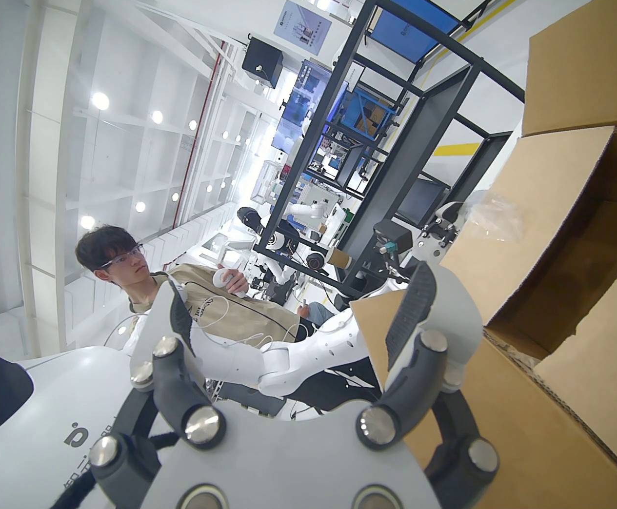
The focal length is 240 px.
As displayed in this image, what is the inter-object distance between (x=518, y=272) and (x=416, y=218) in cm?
137.2

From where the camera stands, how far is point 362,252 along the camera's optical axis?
2.650 ft

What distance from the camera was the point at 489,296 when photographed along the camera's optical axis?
25.4 cm

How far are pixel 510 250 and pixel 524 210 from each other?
0.159ft

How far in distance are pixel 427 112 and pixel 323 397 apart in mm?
1204

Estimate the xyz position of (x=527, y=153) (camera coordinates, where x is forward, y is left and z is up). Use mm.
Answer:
(279, -267, 122)

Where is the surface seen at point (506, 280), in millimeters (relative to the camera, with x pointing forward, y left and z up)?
(242, -203, -29)

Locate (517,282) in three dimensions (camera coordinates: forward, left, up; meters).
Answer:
(0.229, -0.205, -0.029)

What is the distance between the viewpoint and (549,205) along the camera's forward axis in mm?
227

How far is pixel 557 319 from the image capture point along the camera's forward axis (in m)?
0.306

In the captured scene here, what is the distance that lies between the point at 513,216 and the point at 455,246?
84 mm

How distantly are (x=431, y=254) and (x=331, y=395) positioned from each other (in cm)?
86.5

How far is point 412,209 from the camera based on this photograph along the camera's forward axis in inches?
63.30

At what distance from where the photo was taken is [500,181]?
305mm

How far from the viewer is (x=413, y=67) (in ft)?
11.744

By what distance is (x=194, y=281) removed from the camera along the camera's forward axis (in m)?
0.890

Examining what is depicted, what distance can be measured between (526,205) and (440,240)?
6.62 inches

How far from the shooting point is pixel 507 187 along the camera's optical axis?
29.0 centimetres
